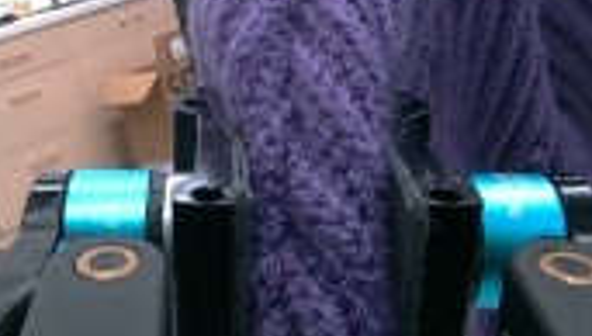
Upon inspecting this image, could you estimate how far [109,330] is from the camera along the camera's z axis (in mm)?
62

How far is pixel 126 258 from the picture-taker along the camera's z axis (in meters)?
0.07

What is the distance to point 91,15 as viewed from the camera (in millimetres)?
3090

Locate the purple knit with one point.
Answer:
[389, 46]

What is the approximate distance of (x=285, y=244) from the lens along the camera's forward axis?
0.281ft

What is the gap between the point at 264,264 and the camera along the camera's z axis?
0.09 m

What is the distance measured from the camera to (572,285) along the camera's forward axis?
0.07 meters

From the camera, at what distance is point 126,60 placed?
10.622ft

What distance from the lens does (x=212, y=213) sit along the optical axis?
8.0 cm
